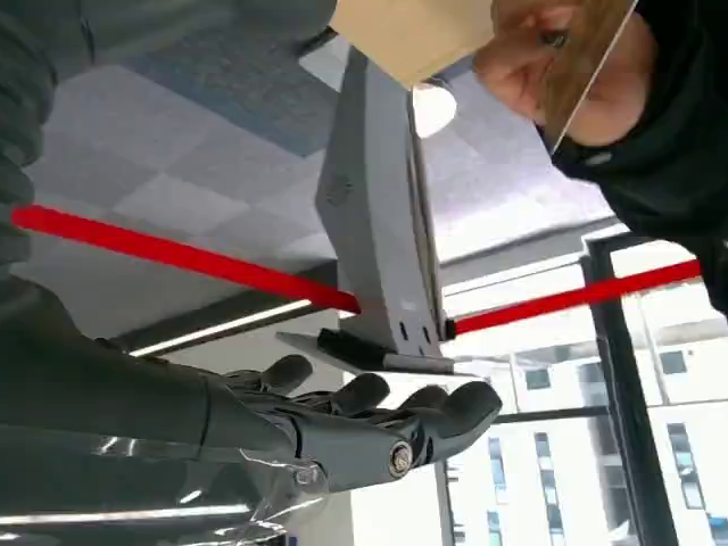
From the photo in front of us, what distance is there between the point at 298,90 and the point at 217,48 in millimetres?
313

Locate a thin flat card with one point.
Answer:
(590, 63)

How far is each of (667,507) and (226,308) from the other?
3427 mm

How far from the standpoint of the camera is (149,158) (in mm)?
2085

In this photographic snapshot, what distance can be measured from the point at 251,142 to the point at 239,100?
0.27 meters

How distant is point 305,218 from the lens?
2799 millimetres

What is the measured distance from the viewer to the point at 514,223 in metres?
3.17

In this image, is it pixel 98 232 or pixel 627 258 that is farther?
pixel 627 258

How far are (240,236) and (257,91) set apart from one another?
134.0 centimetres

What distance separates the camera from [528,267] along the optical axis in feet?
11.54

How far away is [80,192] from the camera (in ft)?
7.56

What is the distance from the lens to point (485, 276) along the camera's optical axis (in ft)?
12.01

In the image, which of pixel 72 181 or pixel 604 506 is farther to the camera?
pixel 604 506

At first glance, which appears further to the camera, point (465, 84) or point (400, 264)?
point (465, 84)

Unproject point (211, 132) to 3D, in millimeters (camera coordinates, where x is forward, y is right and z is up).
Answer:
(1946, -606, 556)

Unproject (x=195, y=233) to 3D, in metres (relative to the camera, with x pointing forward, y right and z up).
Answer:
(2.874, -0.987, 0.229)

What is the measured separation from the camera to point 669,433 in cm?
302.2

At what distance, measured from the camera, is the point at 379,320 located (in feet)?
3.94
